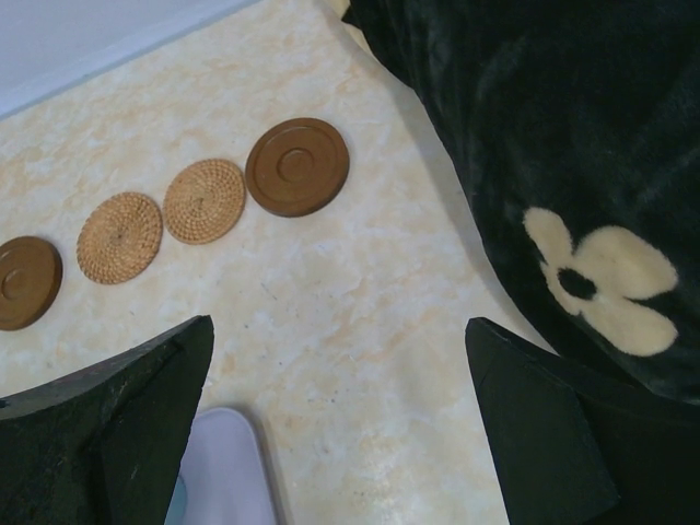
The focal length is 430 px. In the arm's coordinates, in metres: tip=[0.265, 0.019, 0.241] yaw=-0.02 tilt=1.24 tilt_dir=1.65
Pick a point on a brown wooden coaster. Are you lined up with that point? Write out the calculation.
Brown wooden coaster: pixel (298, 168)
Going straight down, the gripper lands at: (411, 382)
Gap right in the image: about -0.104 m
Gap up in the image: about 0.210 m
Image right, in the arm's axes = (cos(yaw), sin(yaw)) = (cos(-0.02), sin(-0.02)) = (1.000, -0.020)
Image up, in the arm's axes = (-sin(yaw), cos(yaw)) = (0.020, 1.000)
Move = gap right * image right + gap up * image up = -0.104 * (1.000, -0.020) + 0.210 * (0.020, 1.000) = (-0.100, 0.212) m
Goal = tip + move = (0.265, 0.019) + (-0.100, 0.212) = (0.165, 0.231) m
Length of the move = sqrt((-0.100)^2 + 0.212^2) = 0.234 m
Lined up (within 0.02 m)? 0.234 >= 0.02, so no
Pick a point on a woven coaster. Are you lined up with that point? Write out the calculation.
Woven coaster: pixel (120, 237)
Going straight down, the gripper lands at: (411, 382)
Gap right in the image: about -0.309 m
Gap up in the image: about 0.157 m
Image right, in the arm's axes = (cos(yaw), sin(yaw)) = (cos(-0.02), sin(-0.02)) = (1.000, -0.020)
Image up, in the arm's axes = (-sin(yaw), cos(yaw)) = (0.020, 1.000)
Move = gap right * image right + gap up * image up = -0.309 * (1.000, -0.020) + 0.157 * (0.020, 1.000) = (-0.306, 0.163) m
Goal = tip + move = (0.265, 0.019) + (-0.306, 0.163) = (-0.041, 0.182) m
Length of the move = sqrt((-0.306)^2 + 0.163^2) = 0.347 m
Lined up (within 0.02 m)? 0.347 >= 0.02, so no
